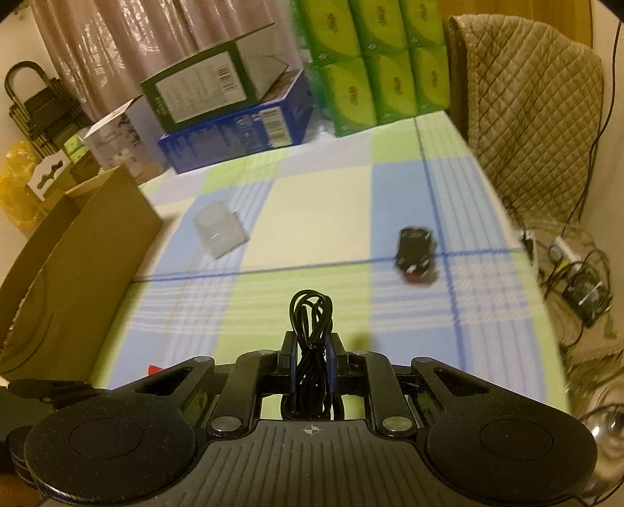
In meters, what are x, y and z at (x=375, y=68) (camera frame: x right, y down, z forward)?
(0.103, -0.323, 0.380)

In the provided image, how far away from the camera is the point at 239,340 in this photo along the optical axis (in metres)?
0.27

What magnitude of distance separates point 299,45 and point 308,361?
0.46 m

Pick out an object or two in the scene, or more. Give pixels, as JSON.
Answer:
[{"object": "coiled black cable", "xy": [311, 335]}]

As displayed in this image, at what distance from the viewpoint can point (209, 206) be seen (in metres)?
0.40

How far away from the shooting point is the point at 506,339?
199mm

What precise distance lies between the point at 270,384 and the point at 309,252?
0.23 meters

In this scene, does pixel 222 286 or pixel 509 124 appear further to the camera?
pixel 509 124

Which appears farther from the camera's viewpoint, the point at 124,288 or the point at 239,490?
the point at 124,288

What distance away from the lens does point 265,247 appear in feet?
1.11

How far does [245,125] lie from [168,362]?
1.290 feet

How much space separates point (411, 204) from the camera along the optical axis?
0.32 metres

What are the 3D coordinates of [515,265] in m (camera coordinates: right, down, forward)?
(0.201, -0.005, 0.236)

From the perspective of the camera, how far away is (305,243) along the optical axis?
12.86 inches

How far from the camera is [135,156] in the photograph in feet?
1.74

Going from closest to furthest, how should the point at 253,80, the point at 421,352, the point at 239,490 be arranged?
1. the point at 239,490
2. the point at 421,352
3. the point at 253,80

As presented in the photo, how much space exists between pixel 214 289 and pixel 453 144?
1.295 feet

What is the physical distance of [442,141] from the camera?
0.39m
